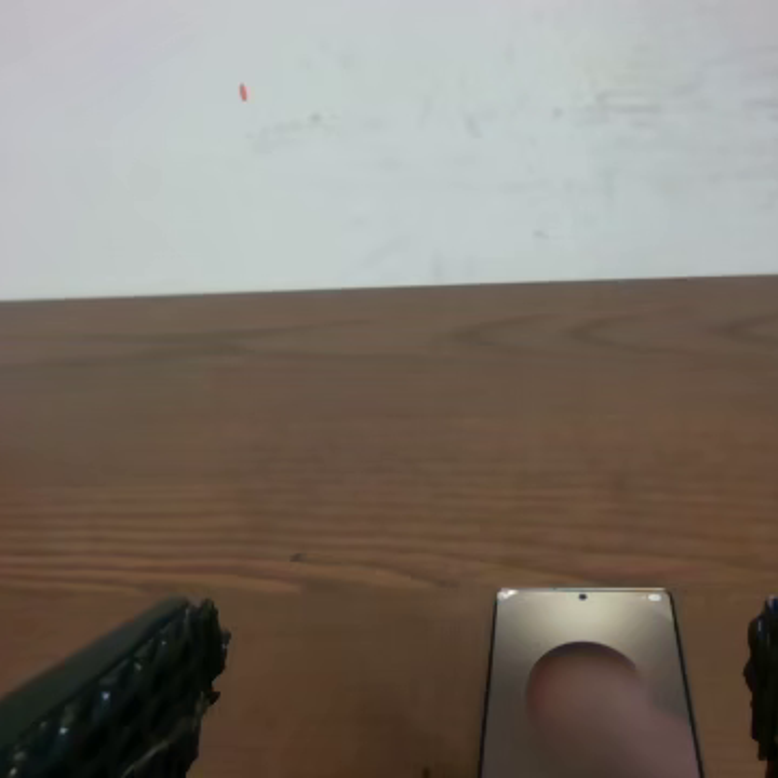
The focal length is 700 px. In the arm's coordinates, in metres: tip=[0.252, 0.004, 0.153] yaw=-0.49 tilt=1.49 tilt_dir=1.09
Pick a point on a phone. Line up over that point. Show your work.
Phone: at (588, 701)
Spot straight below the gripper: below the picture
Offset right in the picture ≈ 0.033 m
Offset up in the picture ≈ 0.098 m
Picture right, in the arm's axes = (cos(yaw), sin(yaw)) = (cos(-0.49), sin(-0.49)) = (0.882, -0.471)
Picture up, in the arm's axes = (-sin(yaw), cos(yaw)) = (0.471, 0.882)
Move = offset right · picture right + offset up · picture up = 0.033 · (0.882, -0.471) + 0.098 · (0.471, 0.882) = (0.075, 0.071) m
Target = tip + move = (0.252, 0.004) + (0.075, 0.071) = (0.327, 0.075) m
Distance to move = √(0.075² + 0.071²) = 0.103 m
Lined up to begin with (within 0.02 m)? 0.103 ≥ 0.02, so no
